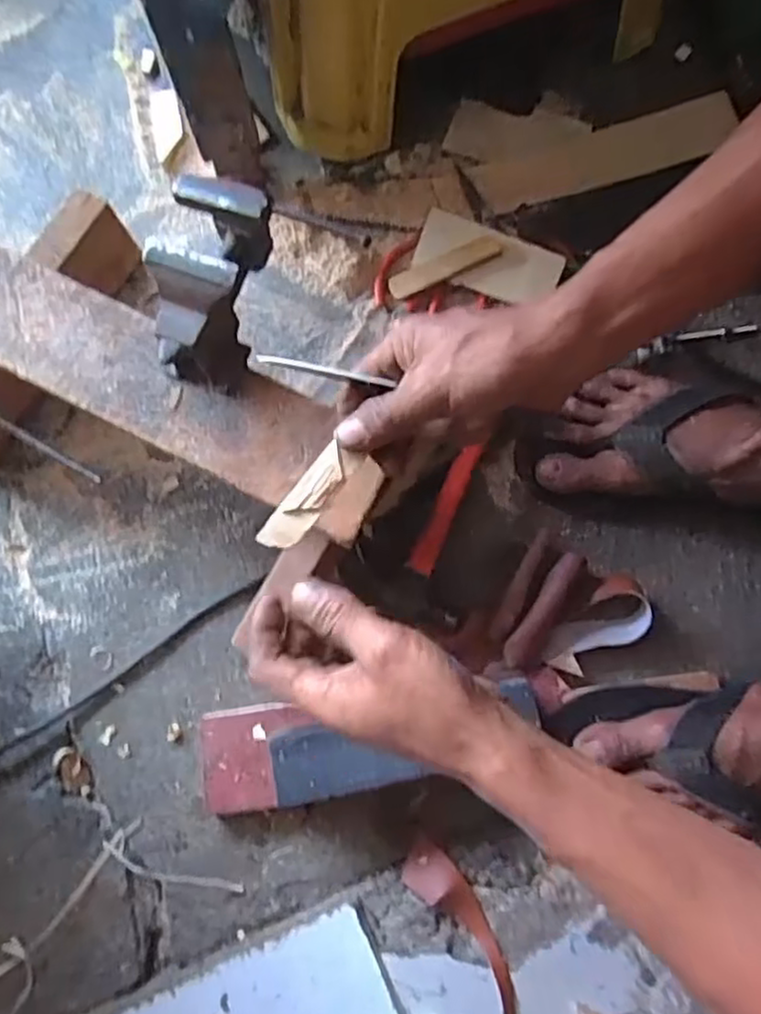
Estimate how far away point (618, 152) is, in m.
0.630
